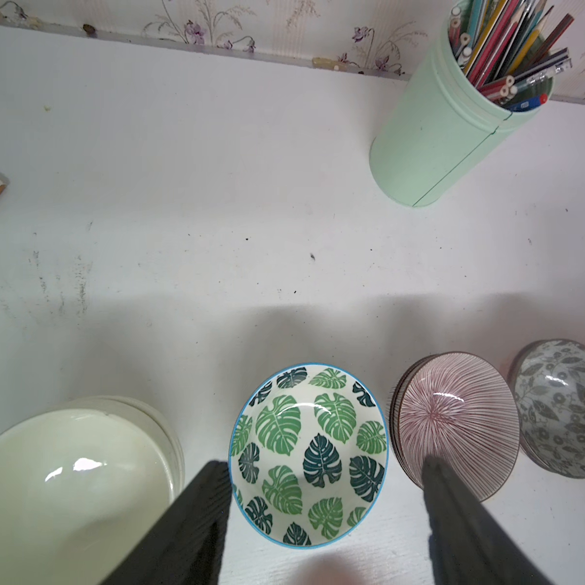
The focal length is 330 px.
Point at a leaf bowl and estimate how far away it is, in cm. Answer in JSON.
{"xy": [306, 420], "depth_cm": 29.3}
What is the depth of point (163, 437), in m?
0.22
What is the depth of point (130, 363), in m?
0.29
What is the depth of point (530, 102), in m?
0.26
